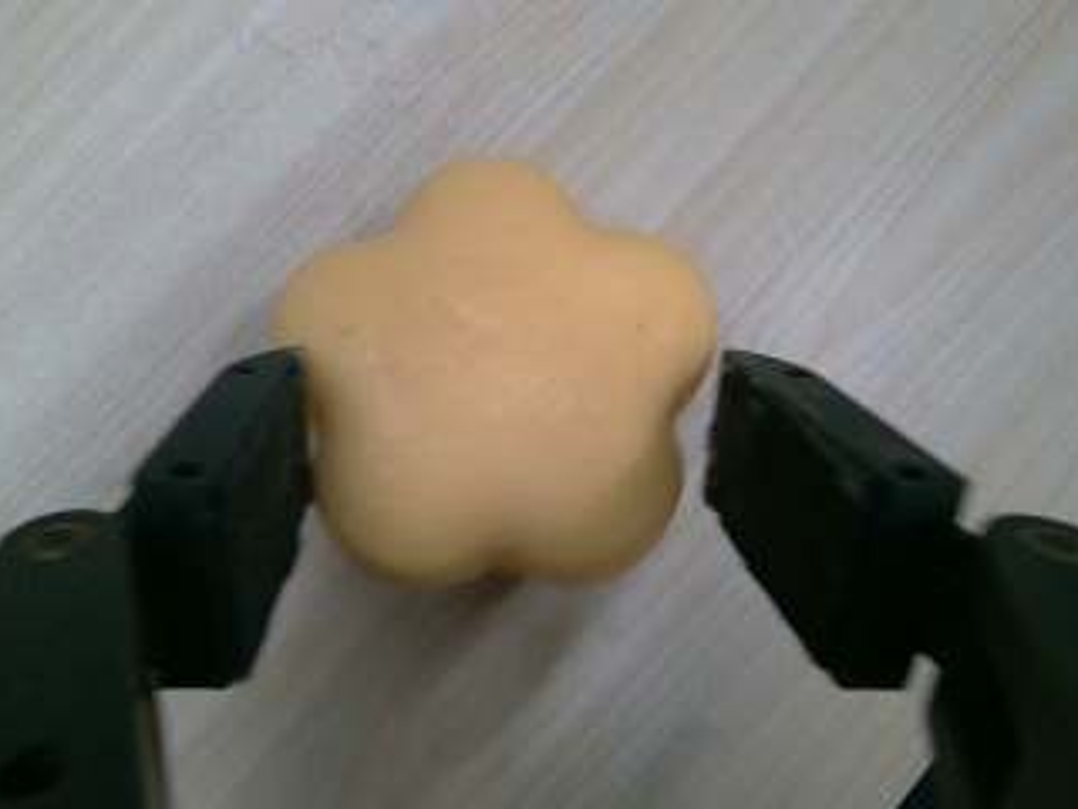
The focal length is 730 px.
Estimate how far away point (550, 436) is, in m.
0.089
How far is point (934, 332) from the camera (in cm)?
14.2
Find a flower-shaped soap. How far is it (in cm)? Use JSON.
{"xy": [449, 416], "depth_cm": 8.9}
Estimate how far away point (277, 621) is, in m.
0.127
